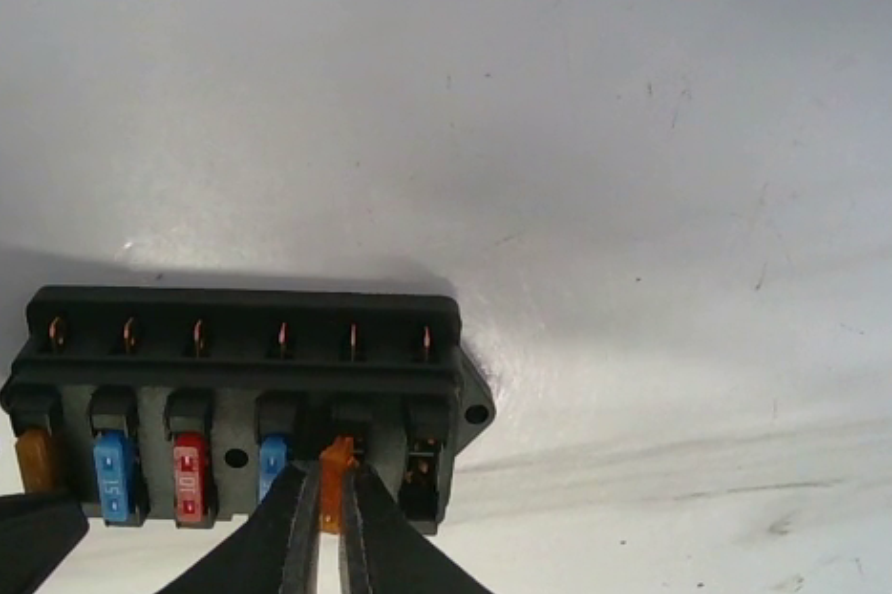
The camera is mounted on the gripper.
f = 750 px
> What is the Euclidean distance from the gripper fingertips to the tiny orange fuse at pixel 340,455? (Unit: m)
0.007 m
